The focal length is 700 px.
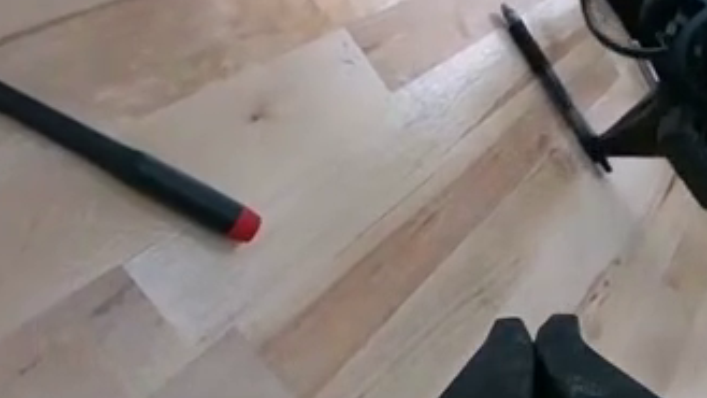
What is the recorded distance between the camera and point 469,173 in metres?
0.40

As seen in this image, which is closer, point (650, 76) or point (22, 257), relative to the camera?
point (22, 257)

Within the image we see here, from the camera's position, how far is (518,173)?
1.423 feet

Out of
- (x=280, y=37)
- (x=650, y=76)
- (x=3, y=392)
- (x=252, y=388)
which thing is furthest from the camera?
(x=650, y=76)

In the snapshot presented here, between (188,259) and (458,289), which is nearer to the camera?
(188,259)

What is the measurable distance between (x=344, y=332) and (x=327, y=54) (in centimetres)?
14.7

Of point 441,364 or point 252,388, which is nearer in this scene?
point 252,388

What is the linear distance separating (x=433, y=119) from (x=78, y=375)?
0.764 feet

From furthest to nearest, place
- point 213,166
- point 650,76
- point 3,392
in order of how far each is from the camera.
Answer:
point 650,76 → point 213,166 → point 3,392

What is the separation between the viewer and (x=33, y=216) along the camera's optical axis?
0.26 metres

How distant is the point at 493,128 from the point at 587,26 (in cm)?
19.8

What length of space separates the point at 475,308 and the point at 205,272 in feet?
0.49

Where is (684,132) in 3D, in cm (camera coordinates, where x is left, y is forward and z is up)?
(-17.8, 35.4, 3.7)

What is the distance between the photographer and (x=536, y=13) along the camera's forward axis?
52.3 cm

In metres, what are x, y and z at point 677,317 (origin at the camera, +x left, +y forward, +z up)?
(-0.240, 0.482, -0.087)

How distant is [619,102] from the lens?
552 millimetres

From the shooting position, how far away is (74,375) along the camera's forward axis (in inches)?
9.63

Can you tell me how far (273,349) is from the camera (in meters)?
0.29

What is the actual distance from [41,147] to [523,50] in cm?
33.1

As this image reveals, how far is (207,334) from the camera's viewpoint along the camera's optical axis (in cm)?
27.6

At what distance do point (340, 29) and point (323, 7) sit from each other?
14mm

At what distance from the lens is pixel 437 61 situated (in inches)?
16.77

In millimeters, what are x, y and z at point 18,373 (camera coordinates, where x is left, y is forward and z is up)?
(104, 236, -55)
